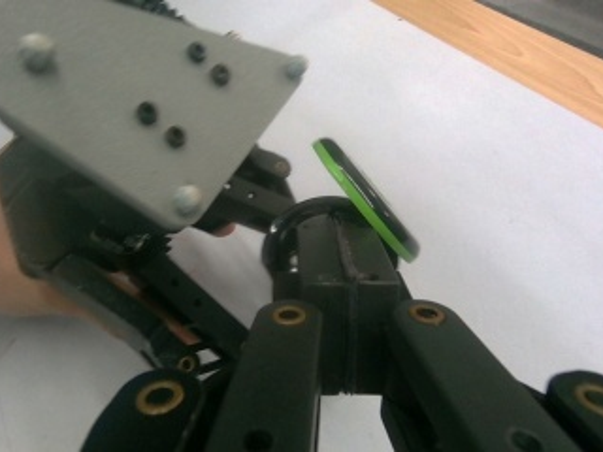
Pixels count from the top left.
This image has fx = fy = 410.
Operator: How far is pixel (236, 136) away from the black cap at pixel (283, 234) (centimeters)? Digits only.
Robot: 6.1
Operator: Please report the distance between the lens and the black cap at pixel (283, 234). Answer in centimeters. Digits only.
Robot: 13.3
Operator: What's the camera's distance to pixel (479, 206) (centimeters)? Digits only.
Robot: 24.8
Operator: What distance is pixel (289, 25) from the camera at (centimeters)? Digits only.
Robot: 37.5
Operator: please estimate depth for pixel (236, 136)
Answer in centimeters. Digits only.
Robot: 7.6
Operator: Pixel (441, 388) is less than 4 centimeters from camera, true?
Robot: No
